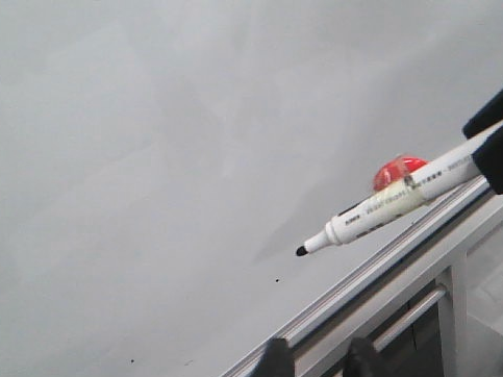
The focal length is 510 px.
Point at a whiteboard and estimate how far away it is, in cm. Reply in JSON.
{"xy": [173, 143], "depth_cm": 21.7}
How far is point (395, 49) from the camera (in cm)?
27.1
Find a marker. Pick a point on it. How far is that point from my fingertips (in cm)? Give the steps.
Where the fingertips would meet: pixel (316, 375), depth ≈ 11.6 cm
Marker: pixel (423, 184), depth ≈ 21.3 cm
Forward = object depth − fingertip depth = 21.3 − 11.6 = 9.7 cm
Right of the fingertips ≈ 4.4 cm
Down from the fingertips ≈ -5.2 cm
Distance = √(forward² + right² + down²) = √(9.7² + 4.4² + (-5.2)²) = 11.9 cm
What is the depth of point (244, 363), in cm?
32.3
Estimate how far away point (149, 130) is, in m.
0.208
